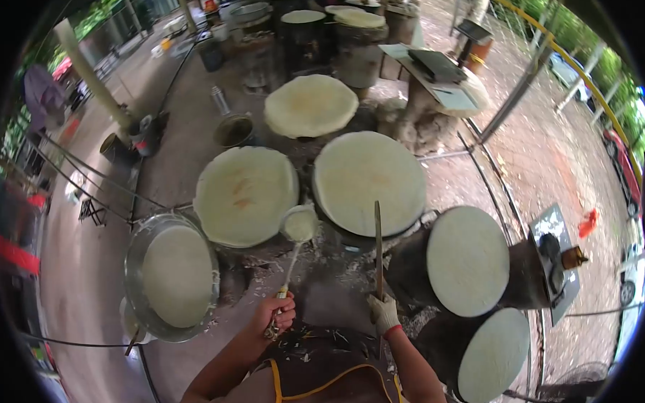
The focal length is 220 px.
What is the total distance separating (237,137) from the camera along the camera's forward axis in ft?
4.64

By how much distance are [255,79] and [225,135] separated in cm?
93.2

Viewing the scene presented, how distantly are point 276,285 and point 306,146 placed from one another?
0.90 metres

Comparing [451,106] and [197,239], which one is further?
[451,106]

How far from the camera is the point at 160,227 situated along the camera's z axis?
78.0 cm

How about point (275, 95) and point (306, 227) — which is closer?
point (306, 227)

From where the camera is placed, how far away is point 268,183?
0.72 m

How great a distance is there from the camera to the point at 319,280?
136.7 cm

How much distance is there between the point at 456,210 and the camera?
27.44 inches

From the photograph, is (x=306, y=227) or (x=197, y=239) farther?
(x=197, y=239)

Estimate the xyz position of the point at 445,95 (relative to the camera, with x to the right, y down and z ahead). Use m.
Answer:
(0.759, -0.653, 1.082)

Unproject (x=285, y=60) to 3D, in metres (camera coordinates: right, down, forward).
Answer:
(-0.371, -1.413, 1.850)

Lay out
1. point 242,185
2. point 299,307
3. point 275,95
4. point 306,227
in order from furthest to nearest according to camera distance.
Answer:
point 299,307, point 275,95, point 242,185, point 306,227

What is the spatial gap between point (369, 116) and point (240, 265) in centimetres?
178.0

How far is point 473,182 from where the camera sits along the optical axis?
167.7 centimetres

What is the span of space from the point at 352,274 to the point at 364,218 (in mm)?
833

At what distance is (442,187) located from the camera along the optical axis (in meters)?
1.67

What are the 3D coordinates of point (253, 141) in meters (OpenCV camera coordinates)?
(-0.444, -0.382, 1.317)

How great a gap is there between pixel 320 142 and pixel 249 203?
19.18 inches

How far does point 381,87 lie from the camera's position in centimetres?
220.6

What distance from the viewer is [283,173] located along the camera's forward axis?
734 mm

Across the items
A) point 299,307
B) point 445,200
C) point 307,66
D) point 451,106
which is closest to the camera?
point 451,106

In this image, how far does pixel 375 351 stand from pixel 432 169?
1619mm
